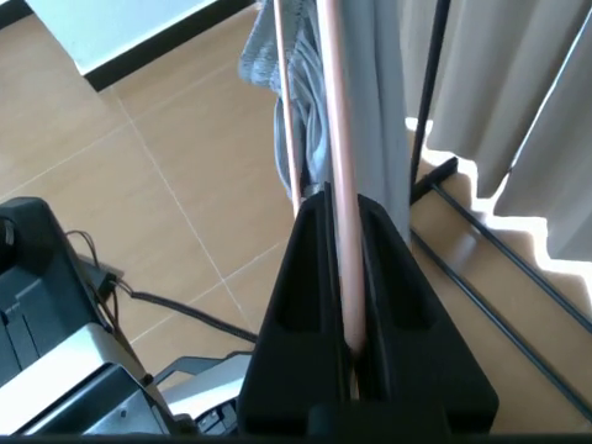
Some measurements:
The spot at pixel (x=463, y=115) has a depth from the camera of 107.7 cm.
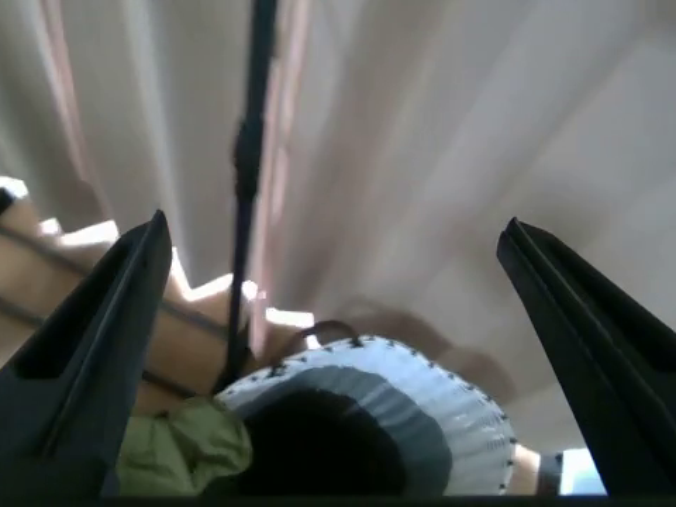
The spot at pixel (x=383, y=186) has a depth from the camera of 62.5 cm.
